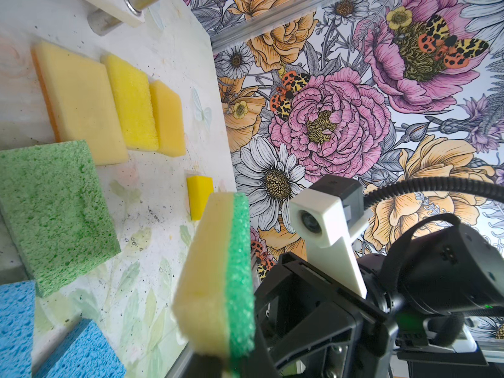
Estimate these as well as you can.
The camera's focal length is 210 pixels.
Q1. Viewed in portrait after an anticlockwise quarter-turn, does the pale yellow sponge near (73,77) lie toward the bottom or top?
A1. bottom

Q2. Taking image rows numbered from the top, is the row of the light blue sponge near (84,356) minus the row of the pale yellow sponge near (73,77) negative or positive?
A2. positive

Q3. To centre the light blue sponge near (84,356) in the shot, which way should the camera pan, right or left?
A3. left

